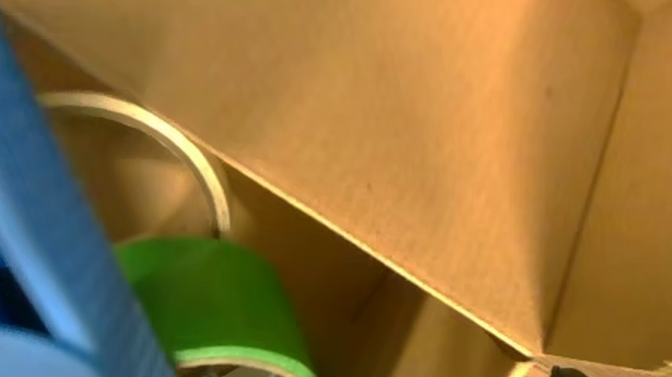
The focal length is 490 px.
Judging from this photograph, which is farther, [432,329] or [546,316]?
[432,329]

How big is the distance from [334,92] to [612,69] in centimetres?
10.3

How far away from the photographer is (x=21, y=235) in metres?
0.083

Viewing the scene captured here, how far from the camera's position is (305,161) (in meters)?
0.107

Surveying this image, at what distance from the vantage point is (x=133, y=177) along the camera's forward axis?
19.2 cm

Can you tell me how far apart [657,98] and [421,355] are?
0.108m

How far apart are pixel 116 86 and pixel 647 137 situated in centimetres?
13.6

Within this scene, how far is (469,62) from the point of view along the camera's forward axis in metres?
0.131

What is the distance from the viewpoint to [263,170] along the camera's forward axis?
0.336ft

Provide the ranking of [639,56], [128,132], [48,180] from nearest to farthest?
[48,180] → [639,56] → [128,132]

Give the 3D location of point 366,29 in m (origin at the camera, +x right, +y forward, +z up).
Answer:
(0.008, 0.119, 0.038)

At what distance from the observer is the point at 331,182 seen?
10.8 centimetres

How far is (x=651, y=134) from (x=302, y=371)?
128 mm

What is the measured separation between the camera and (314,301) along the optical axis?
214 millimetres

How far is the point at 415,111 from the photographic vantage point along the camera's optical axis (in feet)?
0.397

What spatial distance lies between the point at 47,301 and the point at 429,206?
0.261ft

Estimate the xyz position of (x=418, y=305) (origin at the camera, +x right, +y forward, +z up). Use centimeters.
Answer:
(3.1, 17.5, -4.3)

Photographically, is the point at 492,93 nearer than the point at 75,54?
No

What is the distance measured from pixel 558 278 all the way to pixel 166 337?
10.8 centimetres

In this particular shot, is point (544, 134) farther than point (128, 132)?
No

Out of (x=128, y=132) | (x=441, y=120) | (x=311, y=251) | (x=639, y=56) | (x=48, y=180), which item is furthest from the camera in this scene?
(x=311, y=251)

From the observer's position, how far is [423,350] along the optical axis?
155 mm

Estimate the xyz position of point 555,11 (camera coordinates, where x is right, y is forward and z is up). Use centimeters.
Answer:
(7.0, 15.0, 5.6)
